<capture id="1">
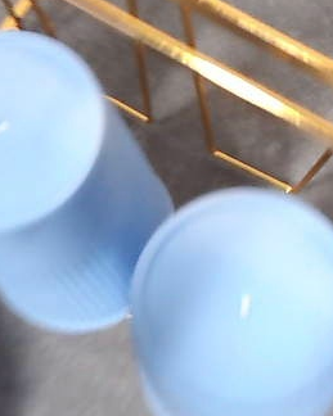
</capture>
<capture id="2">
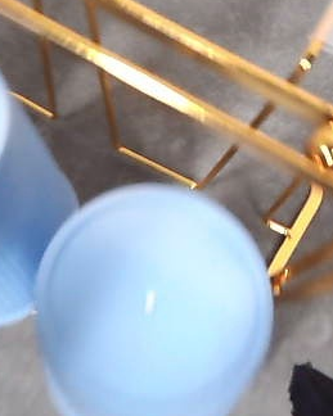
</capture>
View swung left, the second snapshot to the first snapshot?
yes
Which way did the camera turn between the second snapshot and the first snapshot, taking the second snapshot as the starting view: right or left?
left
